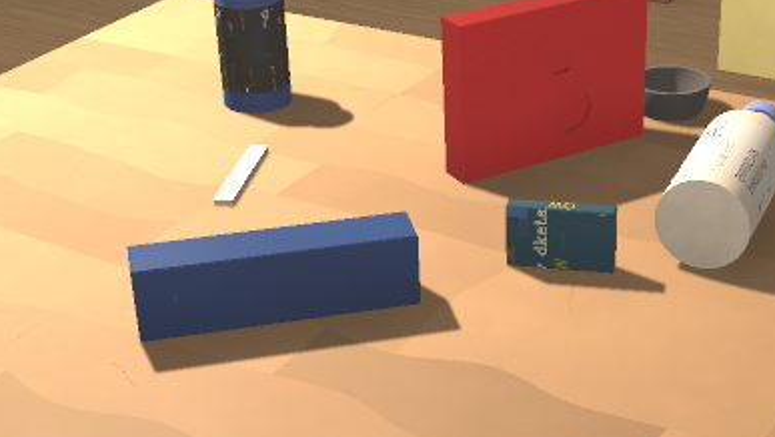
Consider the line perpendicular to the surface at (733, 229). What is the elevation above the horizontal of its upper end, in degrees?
0
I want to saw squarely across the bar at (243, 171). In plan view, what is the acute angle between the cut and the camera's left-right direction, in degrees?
13
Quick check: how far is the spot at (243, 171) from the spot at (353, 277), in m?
0.20
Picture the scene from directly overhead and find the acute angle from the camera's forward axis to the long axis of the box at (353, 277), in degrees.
81
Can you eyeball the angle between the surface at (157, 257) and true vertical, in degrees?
90
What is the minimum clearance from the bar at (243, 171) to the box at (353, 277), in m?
0.12
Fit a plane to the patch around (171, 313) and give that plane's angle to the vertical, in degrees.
0
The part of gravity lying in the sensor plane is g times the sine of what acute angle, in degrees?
63
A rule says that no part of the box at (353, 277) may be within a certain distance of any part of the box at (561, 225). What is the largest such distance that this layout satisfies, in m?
0.06
